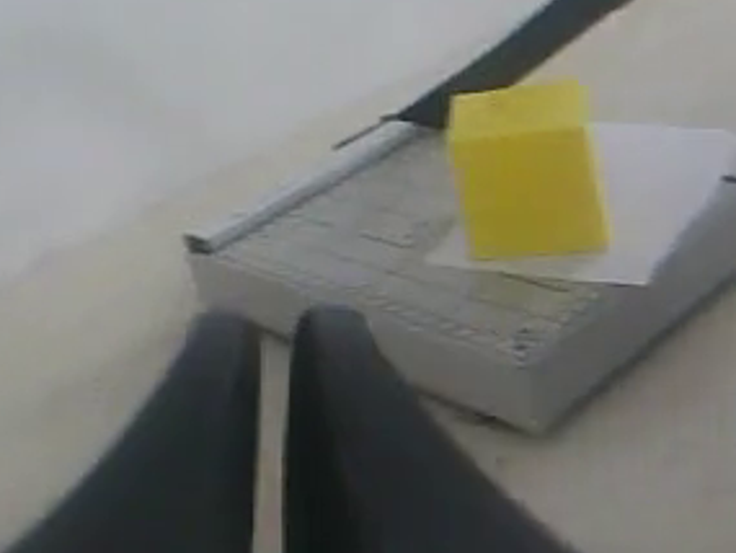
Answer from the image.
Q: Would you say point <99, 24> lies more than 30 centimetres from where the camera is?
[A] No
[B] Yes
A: B
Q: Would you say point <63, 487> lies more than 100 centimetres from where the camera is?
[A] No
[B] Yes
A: A
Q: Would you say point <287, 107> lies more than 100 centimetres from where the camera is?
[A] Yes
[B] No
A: B
